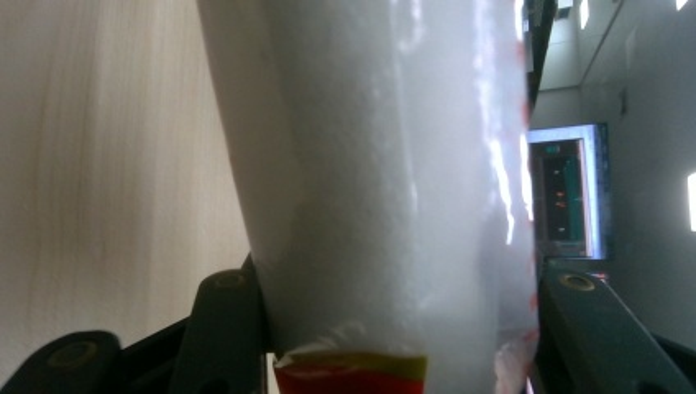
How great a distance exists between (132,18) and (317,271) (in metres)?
0.153

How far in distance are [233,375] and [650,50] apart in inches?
143.87

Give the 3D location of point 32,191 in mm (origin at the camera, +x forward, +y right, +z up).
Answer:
(117, -104, 2)

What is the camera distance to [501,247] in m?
0.065

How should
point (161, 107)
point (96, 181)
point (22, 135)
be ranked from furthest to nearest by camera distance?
point (161, 107), point (96, 181), point (22, 135)

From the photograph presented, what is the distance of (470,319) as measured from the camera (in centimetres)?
6.4

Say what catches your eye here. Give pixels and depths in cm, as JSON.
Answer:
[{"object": "bag", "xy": [378, 164], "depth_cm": 5.7}]

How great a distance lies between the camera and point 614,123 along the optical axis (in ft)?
9.852

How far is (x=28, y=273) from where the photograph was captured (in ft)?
0.380

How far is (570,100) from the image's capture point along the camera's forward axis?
3109 millimetres

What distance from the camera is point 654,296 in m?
2.768

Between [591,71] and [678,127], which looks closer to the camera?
[678,127]

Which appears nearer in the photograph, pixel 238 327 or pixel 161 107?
pixel 238 327

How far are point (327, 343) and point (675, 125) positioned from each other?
11.236 feet

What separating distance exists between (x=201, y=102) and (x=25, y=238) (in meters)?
0.097

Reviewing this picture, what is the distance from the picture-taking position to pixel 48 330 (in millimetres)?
120

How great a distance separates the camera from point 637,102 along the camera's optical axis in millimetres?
2798

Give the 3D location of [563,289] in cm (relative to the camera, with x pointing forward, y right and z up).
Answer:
(7.1, 4.3, -1.9)
